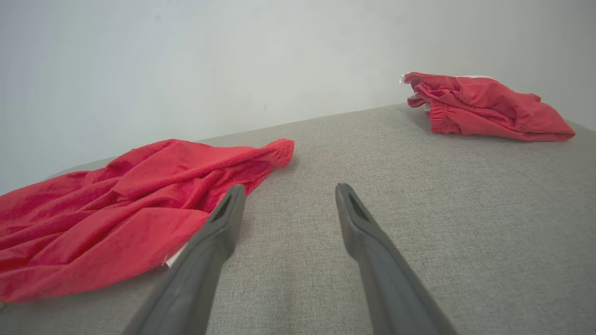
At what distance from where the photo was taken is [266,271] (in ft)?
0.606

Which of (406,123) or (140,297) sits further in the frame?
(406,123)

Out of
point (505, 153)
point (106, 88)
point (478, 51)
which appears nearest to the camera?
point (505, 153)

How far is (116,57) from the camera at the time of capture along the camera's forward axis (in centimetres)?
54.8

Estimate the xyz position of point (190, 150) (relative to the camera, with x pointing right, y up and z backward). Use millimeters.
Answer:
(-126, 41, -263)

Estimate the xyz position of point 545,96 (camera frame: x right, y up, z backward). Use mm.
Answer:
(638, 228, -547)

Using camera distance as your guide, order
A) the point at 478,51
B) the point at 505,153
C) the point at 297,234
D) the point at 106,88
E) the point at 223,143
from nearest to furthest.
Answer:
the point at 297,234, the point at 505,153, the point at 223,143, the point at 478,51, the point at 106,88

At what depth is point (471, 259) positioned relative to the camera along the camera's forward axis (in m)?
0.160

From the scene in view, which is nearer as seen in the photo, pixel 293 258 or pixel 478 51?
pixel 293 258

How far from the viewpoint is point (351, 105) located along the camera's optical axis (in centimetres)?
59.2

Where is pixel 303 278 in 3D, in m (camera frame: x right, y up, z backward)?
(0.004, -0.073, -0.174)

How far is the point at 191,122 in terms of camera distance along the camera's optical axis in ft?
2.076

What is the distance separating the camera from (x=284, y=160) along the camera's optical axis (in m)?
0.270

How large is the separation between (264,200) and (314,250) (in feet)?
0.285

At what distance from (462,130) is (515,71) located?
472mm

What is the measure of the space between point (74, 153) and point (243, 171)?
0.794 metres

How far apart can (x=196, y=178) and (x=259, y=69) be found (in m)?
0.423

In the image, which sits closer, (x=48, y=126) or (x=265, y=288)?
(x=265, y=288)

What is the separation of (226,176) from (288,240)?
101 mm

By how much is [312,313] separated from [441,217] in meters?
0.133

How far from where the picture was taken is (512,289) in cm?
14.0

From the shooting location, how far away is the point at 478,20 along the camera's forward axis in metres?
0.478

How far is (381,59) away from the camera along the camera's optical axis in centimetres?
53.3
